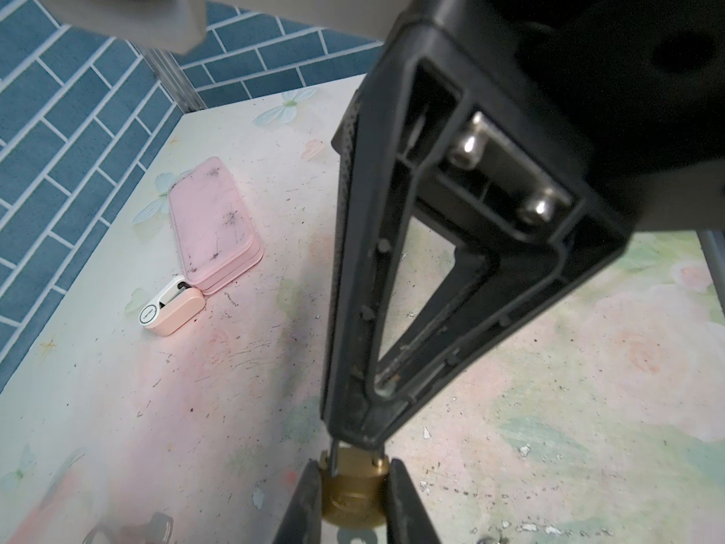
farther from camera: the pink case at [213, 225] than the spot at pixel [80, 186]?
=> No
farther from camera: the spot at pixel [95, 202] than the small brass padlock at [353, 501]?
=> Yes
farther from camera: the spot at pixel [209, 148] than the spot at pixel [426, 363]?
=> Yes
farther from camera: the spot at pixel [650, 216] than the spot at pixel [88, 244]?
=> No
